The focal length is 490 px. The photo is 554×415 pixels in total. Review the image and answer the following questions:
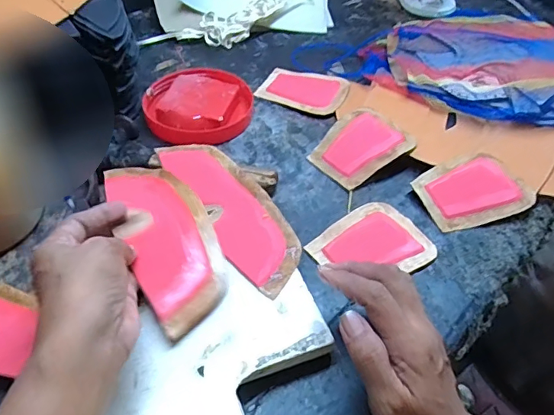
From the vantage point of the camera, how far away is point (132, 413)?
0.310 metres

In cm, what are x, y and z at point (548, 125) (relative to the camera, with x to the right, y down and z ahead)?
(30.0, -9.1, 54.2)

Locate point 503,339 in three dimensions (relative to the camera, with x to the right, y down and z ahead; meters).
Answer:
(0.495, 0.288, 1.070)

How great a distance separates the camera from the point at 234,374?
329 millimetres

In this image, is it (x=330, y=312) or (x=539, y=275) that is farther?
(x=539, y=275)

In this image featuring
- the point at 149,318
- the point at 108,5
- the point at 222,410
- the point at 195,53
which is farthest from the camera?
the point at 195,53

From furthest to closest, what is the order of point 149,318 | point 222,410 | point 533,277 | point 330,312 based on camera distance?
point 533,277, point 330,312, point 149,318, point 222,410

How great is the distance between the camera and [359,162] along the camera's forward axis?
19.70 inches

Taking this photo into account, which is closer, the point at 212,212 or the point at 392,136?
the point at 212,212

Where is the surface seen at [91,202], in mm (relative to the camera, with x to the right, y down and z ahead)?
(-166, -4, 437)

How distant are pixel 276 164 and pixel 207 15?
0.939 feet

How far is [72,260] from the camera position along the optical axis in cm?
29.0

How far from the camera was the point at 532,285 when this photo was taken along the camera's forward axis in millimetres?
1035

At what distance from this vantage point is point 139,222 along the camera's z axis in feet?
1.267

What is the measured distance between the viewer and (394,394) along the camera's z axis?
289mm

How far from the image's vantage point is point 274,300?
0.371 meters

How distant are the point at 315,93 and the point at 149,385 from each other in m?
0.393

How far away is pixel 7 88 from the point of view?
1.318 feet

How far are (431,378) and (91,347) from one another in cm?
19.8

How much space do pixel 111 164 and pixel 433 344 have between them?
1.078 ft

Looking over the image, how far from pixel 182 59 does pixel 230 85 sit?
11.8cm

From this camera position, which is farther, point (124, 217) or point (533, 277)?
point (533, 277)

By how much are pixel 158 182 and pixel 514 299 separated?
2.924 ft
